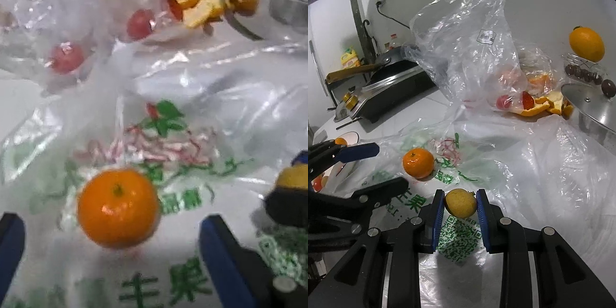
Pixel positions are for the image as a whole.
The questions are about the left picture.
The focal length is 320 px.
Q1. To pick up the mandarin at 118,208, how wide is it across?
a) 72 millimeters
b) 40 millimeters
A1. b

